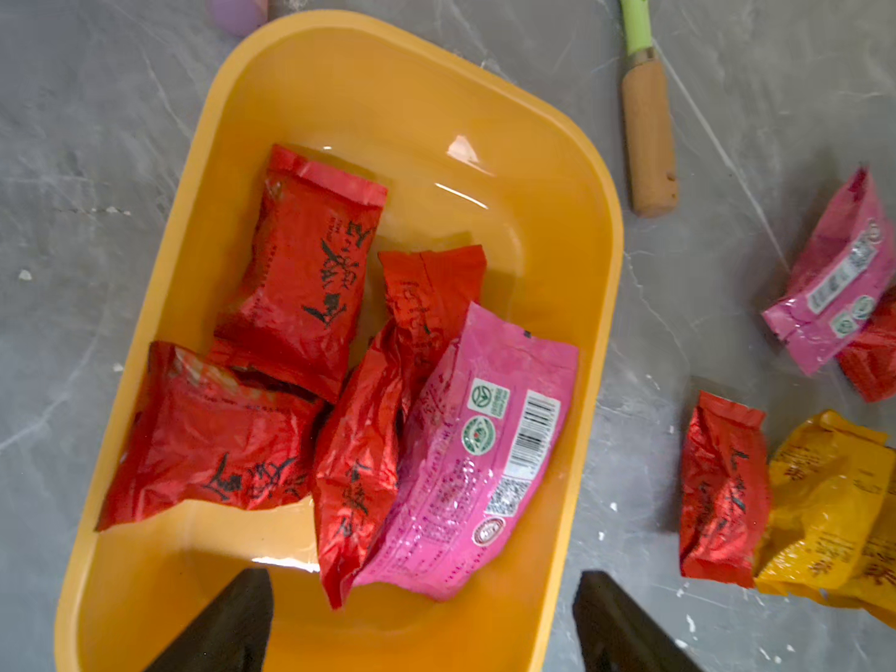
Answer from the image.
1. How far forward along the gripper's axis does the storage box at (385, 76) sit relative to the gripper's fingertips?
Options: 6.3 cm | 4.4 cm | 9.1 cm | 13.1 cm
13.1 cm
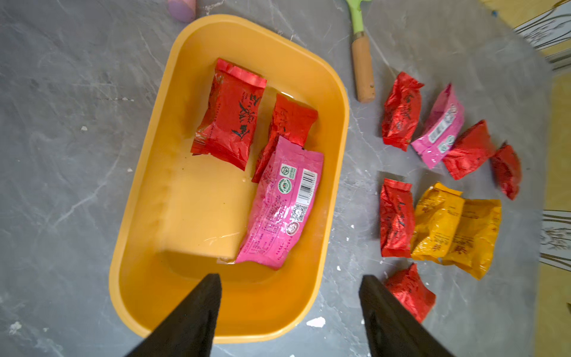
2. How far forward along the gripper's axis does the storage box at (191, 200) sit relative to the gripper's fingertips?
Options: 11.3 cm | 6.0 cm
11.3 cm
